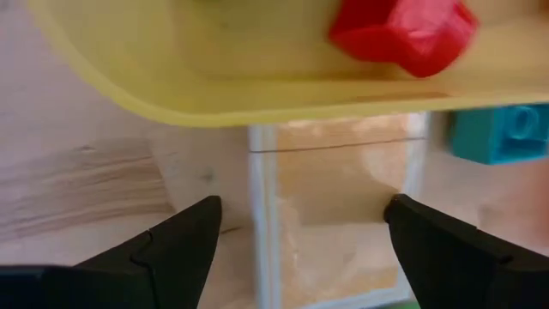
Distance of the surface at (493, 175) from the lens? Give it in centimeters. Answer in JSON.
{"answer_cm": 14.1}
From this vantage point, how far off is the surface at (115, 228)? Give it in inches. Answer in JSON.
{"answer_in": 4.0}
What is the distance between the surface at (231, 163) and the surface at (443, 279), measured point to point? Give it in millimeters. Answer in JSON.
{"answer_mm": 76}
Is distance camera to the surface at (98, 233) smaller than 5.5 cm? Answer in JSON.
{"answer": false}
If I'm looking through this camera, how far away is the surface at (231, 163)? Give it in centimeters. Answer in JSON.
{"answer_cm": 10.7}
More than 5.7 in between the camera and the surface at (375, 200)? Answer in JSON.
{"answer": false}
